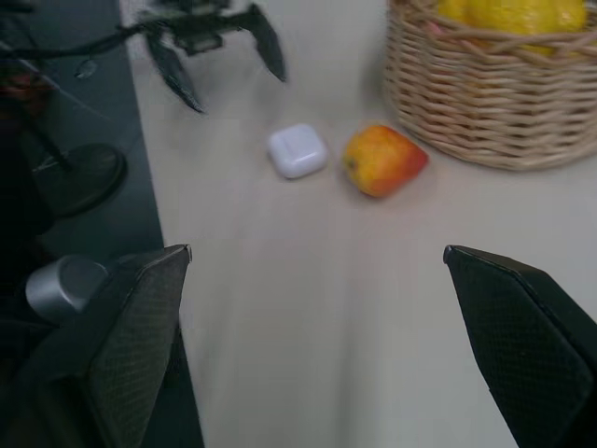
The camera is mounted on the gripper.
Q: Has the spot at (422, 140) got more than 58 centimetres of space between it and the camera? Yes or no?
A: no
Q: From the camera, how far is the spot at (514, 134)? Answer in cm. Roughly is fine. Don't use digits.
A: twenty-six centimetres
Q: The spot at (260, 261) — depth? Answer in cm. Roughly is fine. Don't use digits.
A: twenty-eight centimetres
